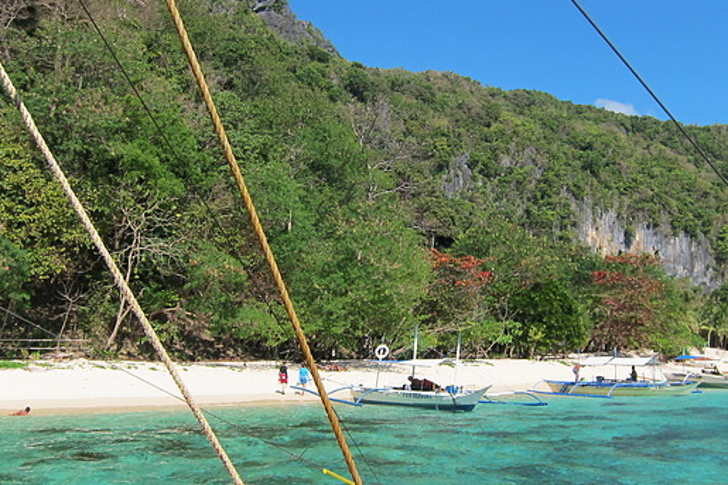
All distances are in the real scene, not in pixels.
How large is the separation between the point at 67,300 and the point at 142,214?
4.70m

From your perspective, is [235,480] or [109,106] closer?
[235,480]

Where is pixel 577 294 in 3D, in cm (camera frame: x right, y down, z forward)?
(1500, 369, 5264)

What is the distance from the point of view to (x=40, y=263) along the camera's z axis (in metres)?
26.5

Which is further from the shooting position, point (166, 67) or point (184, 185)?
point (166, 67)

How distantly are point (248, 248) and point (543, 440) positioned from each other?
1674 centimetres

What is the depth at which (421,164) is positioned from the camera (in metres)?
63.8

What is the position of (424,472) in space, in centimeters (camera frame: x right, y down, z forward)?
(116, 440, 1418)

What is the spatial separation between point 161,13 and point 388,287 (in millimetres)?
21737

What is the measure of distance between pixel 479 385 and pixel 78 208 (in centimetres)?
3181

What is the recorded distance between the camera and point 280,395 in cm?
2461

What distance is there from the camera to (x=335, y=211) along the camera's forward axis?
119 ft

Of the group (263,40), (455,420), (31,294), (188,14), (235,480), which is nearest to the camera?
(235,480)

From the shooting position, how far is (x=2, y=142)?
27873mm

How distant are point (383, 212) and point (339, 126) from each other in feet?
26.3

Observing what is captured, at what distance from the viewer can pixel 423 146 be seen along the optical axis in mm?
74475

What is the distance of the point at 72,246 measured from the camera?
28.2 meters

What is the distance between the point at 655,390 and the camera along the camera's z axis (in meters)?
35.5

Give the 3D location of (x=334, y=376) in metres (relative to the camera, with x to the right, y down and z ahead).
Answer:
(-1.18, 5.38, 29.95)

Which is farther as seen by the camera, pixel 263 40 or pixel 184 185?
pixel 263 40

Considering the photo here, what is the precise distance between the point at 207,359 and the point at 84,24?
15.5 metres

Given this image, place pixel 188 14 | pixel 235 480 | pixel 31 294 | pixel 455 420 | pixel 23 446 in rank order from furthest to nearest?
pixel 188 14
pixel 31 294
pixel 455 420
pixel 23 446
pixel 235 480

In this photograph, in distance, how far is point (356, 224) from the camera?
34308mm
